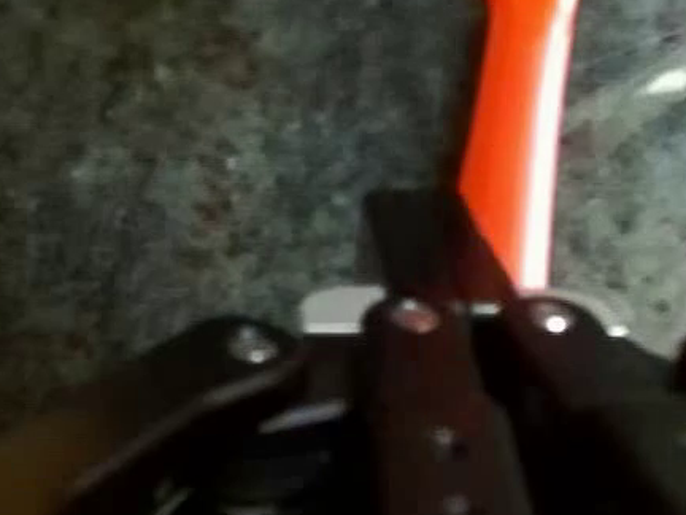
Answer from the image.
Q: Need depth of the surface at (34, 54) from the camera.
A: 19.6 centimeters
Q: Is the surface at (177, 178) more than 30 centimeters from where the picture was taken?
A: Nope
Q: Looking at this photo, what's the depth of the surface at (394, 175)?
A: 20.6 centimeters
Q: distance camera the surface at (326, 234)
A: 21.2 centimeters
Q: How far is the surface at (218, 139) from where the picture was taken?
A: 20.3 centimeters
